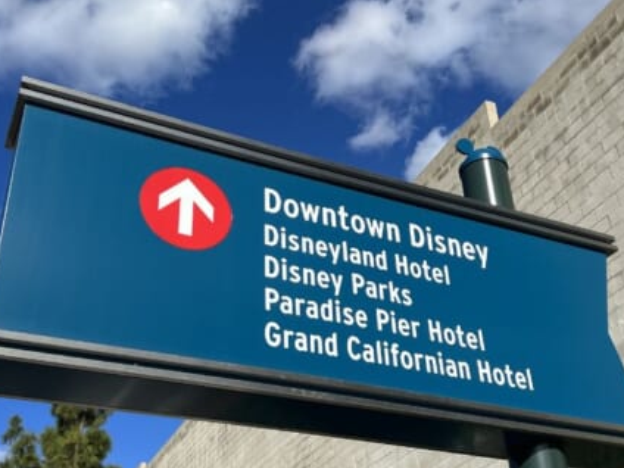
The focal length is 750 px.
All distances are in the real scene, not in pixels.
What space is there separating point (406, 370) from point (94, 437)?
44.1 ft

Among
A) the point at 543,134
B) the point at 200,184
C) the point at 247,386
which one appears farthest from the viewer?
the point at 543,134

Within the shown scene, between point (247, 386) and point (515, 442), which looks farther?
point (515, 442)

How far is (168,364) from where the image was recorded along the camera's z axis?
1.67 m

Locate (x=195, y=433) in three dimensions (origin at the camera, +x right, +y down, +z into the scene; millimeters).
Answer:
(-3293, 5607, 20889)

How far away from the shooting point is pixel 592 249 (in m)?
2.73

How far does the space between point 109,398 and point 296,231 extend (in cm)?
69

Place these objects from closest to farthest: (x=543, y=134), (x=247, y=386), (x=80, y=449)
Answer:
(x=247, y=386) → (x=543, y=134) → (x=80, y=449)

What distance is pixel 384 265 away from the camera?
86.8 inches

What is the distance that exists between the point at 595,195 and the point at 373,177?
6.85 metres

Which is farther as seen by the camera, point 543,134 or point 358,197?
point 543,134

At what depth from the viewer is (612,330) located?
313 inches

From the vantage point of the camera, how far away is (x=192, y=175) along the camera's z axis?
2.05 metres

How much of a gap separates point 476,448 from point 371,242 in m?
0.68

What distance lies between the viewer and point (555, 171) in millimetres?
9259

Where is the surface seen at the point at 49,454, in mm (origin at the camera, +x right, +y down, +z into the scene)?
(-4881, 4086, 13738)

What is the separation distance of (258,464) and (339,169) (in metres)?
15.0

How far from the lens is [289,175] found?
2.24 m

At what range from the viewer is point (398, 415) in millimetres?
1916

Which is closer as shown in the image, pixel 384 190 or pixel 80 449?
pixel 384 190

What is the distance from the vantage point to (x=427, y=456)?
10589mm

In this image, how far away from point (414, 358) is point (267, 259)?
0.48 m

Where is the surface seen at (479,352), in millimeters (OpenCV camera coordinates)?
(482, 343, 2167)
